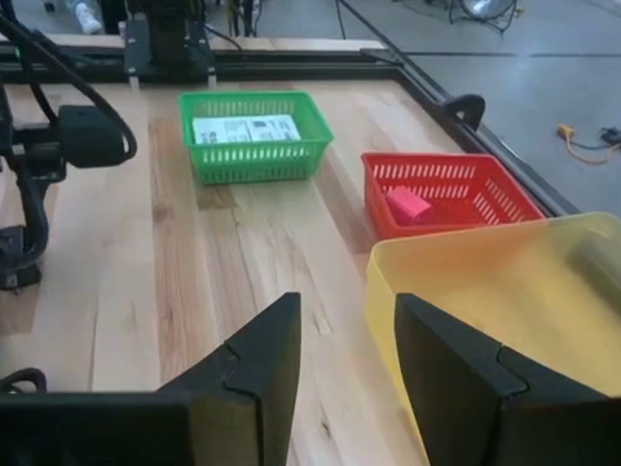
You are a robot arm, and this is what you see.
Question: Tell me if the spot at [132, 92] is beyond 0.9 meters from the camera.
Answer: Nope.

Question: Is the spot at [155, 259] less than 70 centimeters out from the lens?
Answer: Yep.

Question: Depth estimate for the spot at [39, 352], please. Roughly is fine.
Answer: Maybe 29 centimeters.

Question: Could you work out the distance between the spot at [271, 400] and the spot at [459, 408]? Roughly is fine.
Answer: Approximately 3 centimeters.

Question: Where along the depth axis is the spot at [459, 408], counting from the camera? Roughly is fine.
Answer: Looks like 7 centimeters.

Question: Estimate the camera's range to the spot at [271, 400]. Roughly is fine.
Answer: Its depth is about 7 centimeters.

